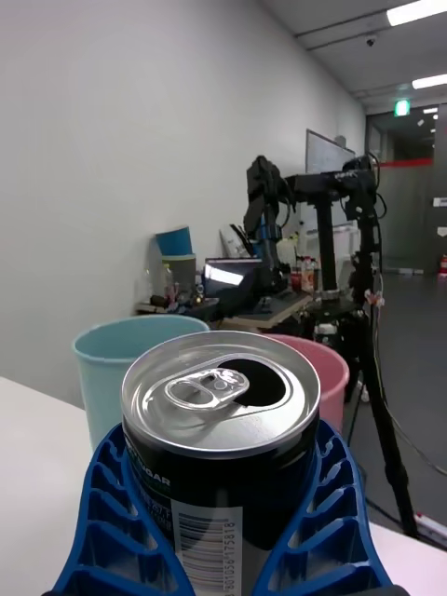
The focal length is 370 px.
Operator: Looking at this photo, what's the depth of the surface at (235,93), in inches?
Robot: It's roughly 103.6 in from the lens.
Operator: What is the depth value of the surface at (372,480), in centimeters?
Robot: The camera is 168.1 cm from the surface at (372,480).
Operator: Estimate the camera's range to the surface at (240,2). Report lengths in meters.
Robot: I'd estimate 2.595 m.
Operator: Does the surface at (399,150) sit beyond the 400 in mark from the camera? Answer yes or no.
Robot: no
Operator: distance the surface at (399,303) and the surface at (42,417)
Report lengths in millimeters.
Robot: Roughly 4657 mm.
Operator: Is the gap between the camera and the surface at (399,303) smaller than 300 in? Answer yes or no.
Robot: yes
